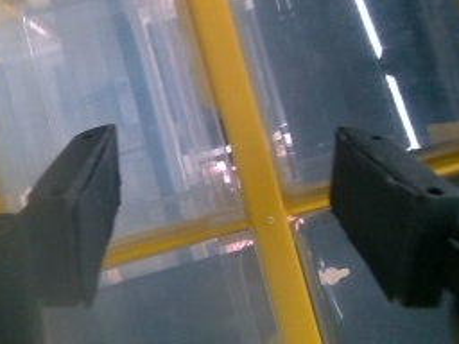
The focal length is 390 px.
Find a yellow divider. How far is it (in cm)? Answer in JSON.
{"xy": [235, 120], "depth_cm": 12.8}
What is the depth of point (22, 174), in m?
0.137
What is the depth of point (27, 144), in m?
0.139
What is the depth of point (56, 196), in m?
0.072
